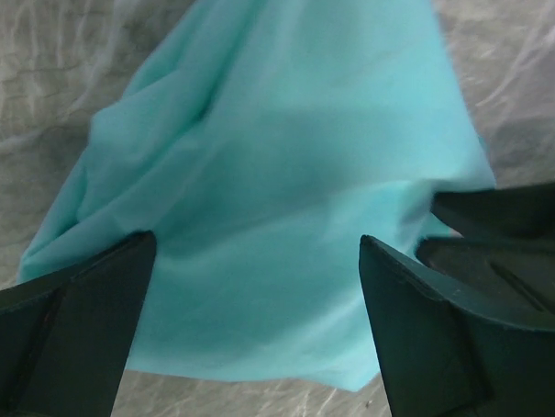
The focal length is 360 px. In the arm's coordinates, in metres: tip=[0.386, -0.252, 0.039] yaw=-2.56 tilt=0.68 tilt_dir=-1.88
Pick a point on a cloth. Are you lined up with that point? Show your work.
Cloth: pixel (294, 123)
Going straight down, the gripper lands at: (233, 221)
Gap right in the picture ≈ 0.028 m
Gap up in the picture ≈ 0.043 m
Picture right, in the arm's axes = (cos(yaw), sin(yaw)) = (cos(-2.56), sin(-2.56)) = (-0.836, -0.549)
Picture up, in the arm's axes = (-sin(yaw), cos(yaw)) = (0.549, -0.836)
Move = gap right × picture right + gap up × picture up = 0.028 × (-0.836, -0.549) + 0.043 × (0.549, -0.836) = (0.000, -0.051) m
Goal = tip + move = (0.386, -0.252) + (0.000, -0.051) = (0.386, -0.303) m
Length of the move = √(0.000² + (-0.051)²) = 0.051 m
Lined up (within 0.02 m)? 0.051 ≥ 0.02, so no
